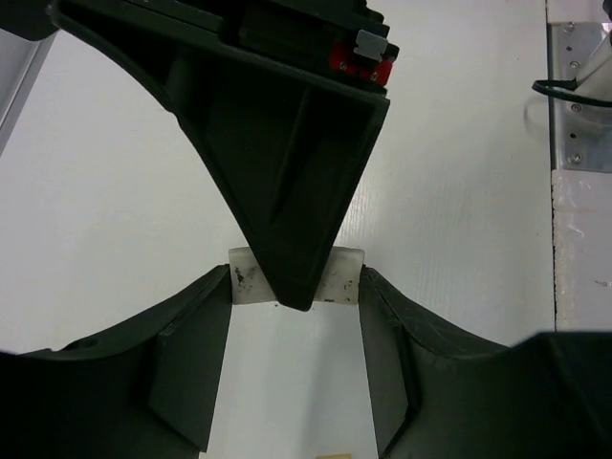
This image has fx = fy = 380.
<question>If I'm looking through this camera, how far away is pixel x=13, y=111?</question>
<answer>53.9cm</answer>
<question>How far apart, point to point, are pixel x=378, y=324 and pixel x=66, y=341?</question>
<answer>43.5cm</answer>
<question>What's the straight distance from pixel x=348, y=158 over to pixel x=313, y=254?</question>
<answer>3.6cm</answer>
